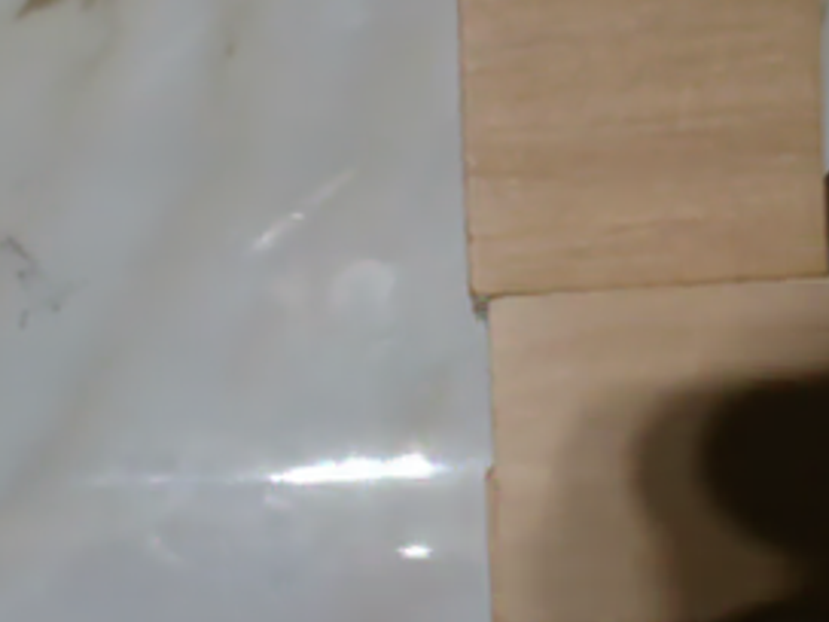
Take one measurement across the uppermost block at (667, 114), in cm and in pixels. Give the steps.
Real size ≈ 4.9 cm
Edge pixels: (464, 128), (820, 105)
Size in the image = √((820 − 464)² + (128 − 105)²) = 357 px
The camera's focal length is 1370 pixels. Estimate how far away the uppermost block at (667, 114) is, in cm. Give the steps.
Depth = focal length × real size / size in the image = 1370 × 4.9 / 357 = 18.8 cm
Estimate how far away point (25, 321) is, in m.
0.303
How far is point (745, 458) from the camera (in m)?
0.193
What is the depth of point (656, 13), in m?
0.192
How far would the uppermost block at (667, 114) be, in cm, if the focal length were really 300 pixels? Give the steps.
Depth = focal length × real size / size in the image = 300 × 4.9 / 357 = 4.1 cm
